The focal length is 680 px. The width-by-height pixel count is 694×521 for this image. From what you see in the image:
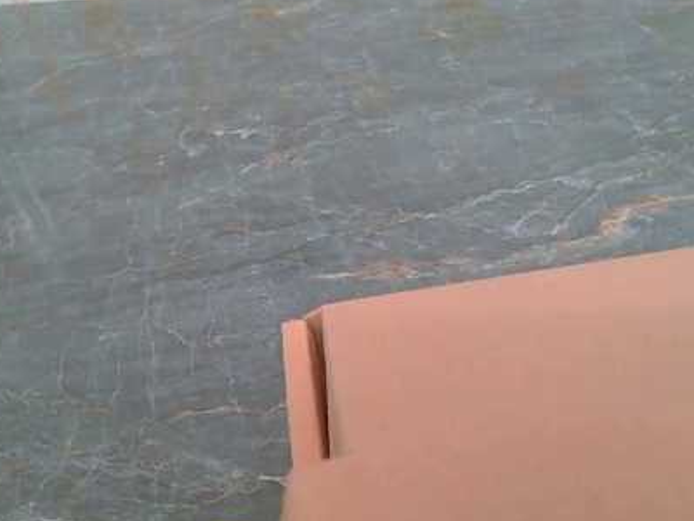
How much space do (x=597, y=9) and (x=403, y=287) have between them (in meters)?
0.254

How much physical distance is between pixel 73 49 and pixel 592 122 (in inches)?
12.69

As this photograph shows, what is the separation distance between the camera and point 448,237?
9.30 inches

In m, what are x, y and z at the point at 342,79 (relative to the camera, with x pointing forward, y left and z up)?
(0.352, 0.003, 0.091)

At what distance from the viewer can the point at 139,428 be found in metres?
0.179

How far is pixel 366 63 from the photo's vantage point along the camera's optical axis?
365 mm

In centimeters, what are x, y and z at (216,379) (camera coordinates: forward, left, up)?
(19.2, 3.8, -3.4)

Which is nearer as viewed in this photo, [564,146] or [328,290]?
[328,290]

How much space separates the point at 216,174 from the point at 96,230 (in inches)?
2.18

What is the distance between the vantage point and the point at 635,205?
0.241 metres

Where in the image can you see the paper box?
[585, 497]

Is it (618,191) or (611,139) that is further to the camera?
(611,139)

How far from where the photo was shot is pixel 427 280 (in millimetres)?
220

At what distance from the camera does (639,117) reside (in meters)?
0.290

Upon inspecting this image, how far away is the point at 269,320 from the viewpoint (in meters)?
0.210

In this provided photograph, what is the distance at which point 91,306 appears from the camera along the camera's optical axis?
0.734 feet

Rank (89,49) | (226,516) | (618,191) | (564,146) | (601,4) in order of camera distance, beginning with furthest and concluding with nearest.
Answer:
(89,49), (601,4), (564,146), (618,191), (226,516)

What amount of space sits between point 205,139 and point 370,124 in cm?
7.5
